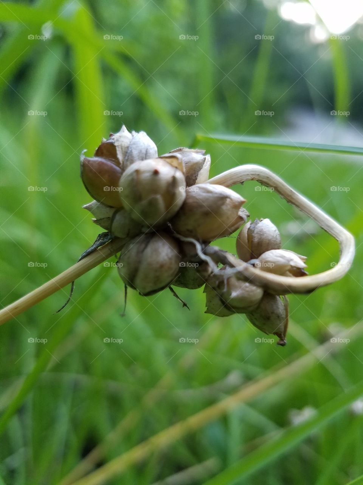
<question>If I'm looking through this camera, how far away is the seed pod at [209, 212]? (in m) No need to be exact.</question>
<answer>0.06 m</answer>
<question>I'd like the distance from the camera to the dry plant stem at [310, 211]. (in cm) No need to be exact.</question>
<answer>7 cm</answer>
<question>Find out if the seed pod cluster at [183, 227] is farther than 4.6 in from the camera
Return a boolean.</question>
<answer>false</answer>
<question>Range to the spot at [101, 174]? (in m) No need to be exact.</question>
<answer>0.06 m</answer>
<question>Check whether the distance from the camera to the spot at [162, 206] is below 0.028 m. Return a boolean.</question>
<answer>false</answer>
